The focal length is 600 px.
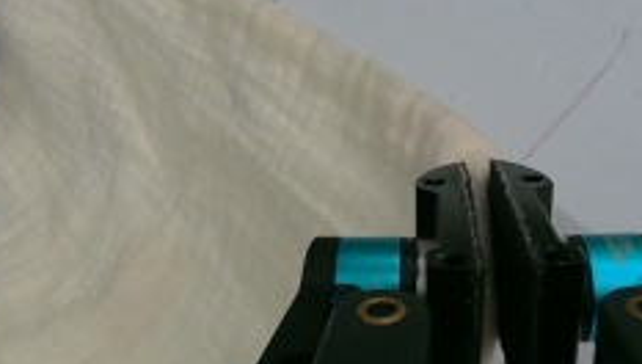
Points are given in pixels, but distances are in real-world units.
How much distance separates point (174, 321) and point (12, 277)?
85 mm

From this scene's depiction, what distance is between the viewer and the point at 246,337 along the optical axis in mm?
192

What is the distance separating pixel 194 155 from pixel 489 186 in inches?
5.53

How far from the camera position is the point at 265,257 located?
0.659ft

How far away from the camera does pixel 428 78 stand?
0.743 feet

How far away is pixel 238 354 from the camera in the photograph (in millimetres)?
190

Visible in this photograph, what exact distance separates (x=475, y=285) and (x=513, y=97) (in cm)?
14.4

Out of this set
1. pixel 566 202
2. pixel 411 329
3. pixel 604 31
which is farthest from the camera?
pixel 604 31

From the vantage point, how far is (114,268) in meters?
0.232

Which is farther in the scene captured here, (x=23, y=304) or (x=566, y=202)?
(x=23, y=304)

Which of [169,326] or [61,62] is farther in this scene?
[61,62]

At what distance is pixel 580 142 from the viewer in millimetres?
184

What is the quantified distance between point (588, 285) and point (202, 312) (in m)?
0.152

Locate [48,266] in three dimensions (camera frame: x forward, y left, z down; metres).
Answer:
(0.249, 0.103, 0.033)

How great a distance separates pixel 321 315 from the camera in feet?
0.261

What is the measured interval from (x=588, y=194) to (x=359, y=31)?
0.126 meters

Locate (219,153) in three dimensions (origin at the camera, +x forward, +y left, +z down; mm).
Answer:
(221, 35, -10)

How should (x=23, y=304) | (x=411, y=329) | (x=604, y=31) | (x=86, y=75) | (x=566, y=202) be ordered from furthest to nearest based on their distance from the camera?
(x=86, y=75), (x=23, y=304), (x=604, y=31), (x=566, y=202), (x=411, y=329)

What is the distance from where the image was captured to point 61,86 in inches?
10.97

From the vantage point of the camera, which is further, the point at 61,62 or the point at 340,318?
the point at 61,62

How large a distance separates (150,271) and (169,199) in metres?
0.028

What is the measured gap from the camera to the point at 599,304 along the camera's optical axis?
0.237 ft

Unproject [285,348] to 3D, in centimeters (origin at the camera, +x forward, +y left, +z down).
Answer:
(7.4, 0.4, 2.0)
